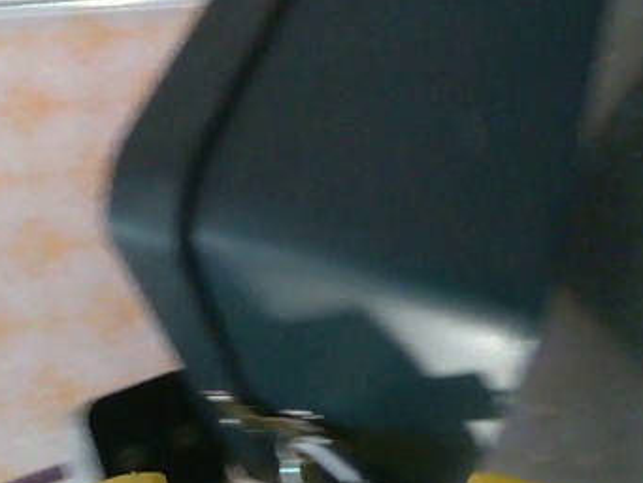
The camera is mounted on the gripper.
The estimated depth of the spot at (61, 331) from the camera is 70 cm.
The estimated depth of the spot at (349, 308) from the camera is 12 cm.
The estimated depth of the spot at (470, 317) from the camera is 11 cm.
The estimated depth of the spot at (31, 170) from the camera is 72 cm.
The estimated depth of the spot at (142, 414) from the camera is 23 cm.
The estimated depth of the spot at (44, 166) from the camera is 72 cm.
